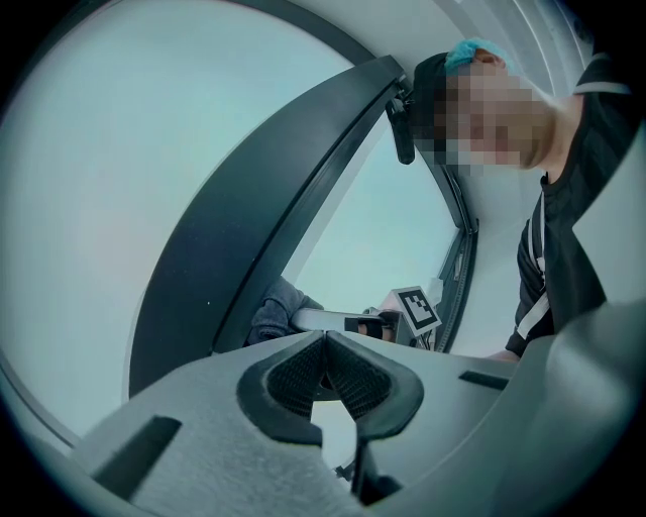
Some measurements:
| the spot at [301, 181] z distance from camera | 153 millimeters |
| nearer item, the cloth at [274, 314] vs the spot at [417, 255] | the cloth at [274, 314] |
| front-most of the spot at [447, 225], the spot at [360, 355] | the spot at [360, 355] |
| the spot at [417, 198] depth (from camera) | 528 millimeters |
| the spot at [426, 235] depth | 598 millimeters |
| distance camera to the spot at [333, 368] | 92 millimeters |
